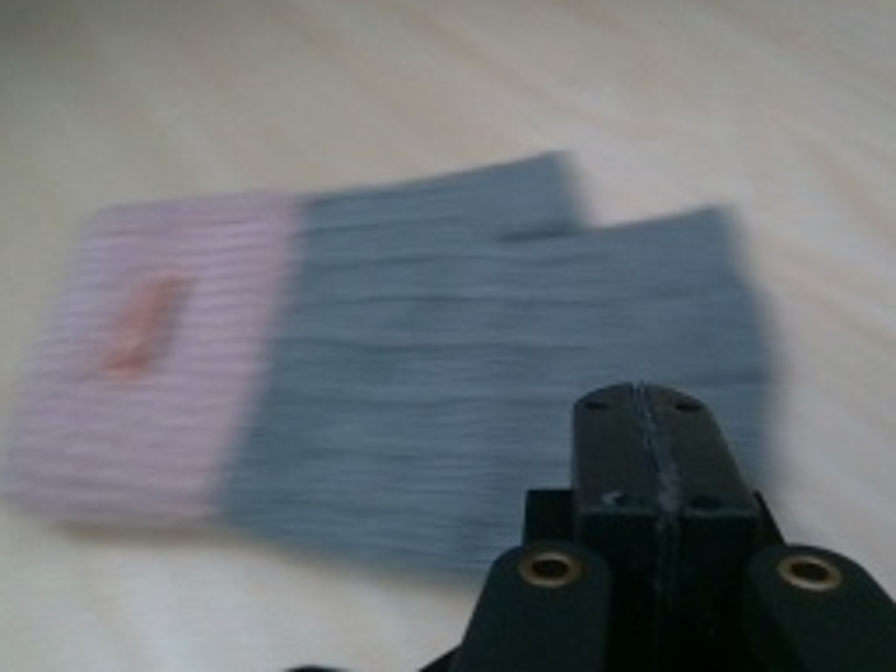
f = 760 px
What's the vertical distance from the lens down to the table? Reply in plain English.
The lens's height over the table is 13.8 cm.

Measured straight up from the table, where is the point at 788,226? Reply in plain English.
The point at 788,226 is 0.0 cm above the table.

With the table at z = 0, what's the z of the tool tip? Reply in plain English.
To bring its tips level with the table, the hand must descend 3.7 cm.

